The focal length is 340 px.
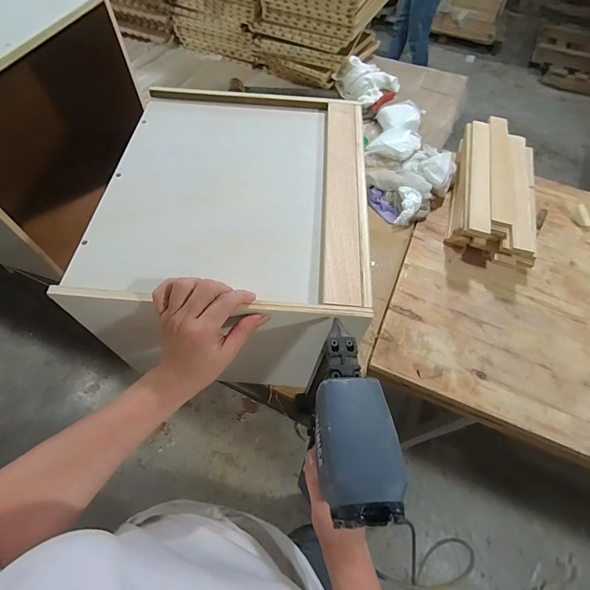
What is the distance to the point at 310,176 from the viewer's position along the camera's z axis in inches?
18.73

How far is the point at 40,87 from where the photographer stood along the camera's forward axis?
0.707 m

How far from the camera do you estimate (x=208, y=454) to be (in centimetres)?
125.6

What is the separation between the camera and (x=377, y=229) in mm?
787

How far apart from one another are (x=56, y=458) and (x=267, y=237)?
1.048 feet

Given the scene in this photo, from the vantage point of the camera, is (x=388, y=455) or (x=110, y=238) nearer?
(x=388, y=455)

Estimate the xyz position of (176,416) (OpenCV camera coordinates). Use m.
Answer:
(-0.454, 0.469, 1.305)

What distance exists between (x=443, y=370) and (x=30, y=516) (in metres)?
0.587

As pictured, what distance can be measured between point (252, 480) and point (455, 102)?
4.686 ft

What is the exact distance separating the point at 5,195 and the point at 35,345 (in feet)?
2.985

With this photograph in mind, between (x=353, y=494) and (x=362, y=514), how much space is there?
1.4cm

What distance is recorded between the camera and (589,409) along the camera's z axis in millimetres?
582

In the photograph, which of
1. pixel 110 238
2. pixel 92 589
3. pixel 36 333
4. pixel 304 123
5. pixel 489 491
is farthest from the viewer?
pixel 36 333

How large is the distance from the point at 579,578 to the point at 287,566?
4.428 ft

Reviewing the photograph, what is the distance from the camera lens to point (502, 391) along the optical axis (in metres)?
0.592

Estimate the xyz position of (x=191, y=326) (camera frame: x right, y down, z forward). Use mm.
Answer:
(-97, 30, 319)

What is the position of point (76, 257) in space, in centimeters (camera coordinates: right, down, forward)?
(-25.3, -4.4, 39.4)

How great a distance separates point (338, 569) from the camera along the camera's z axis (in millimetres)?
312

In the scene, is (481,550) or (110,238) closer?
(110,238)

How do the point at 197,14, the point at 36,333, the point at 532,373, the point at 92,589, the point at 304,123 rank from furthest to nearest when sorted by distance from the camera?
1. the point at 36,333
2. the point at 197,14
3. the point at 532,373
4. the point at 304,123
5. the point at 92,589

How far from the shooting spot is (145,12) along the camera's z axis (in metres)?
1.139

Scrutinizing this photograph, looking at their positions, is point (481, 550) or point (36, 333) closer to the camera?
point (481, 550)

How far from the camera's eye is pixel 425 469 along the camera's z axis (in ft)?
4.163
